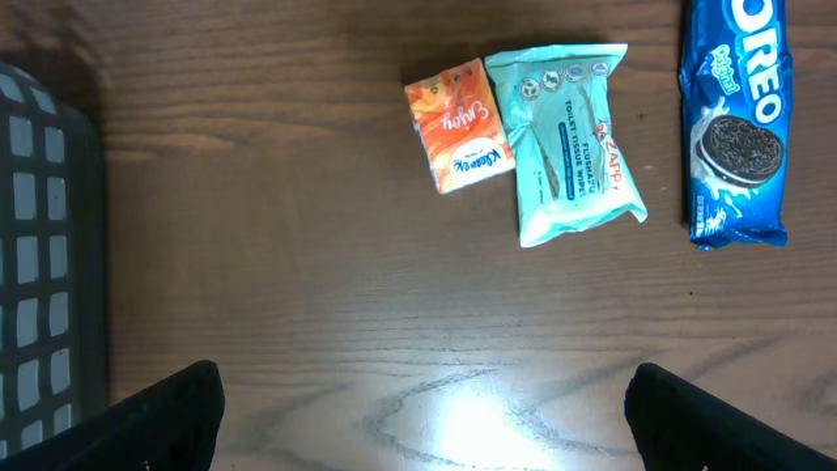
The orange packet — how wide is it in reality? Answer: 50 mm
Tell me the actual length of the orange packet. Answer: 74 mm
